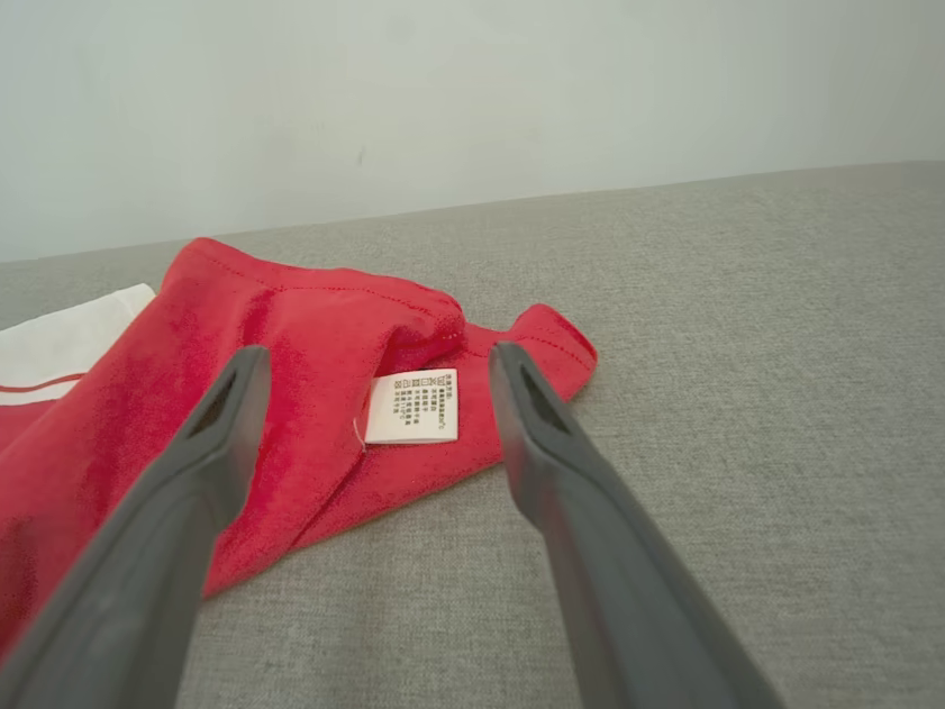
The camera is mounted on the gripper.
the white care label at <415, 396> distance from lens	20 centimeters.
width (the white care label at <415, 396>)	3 centimeters.
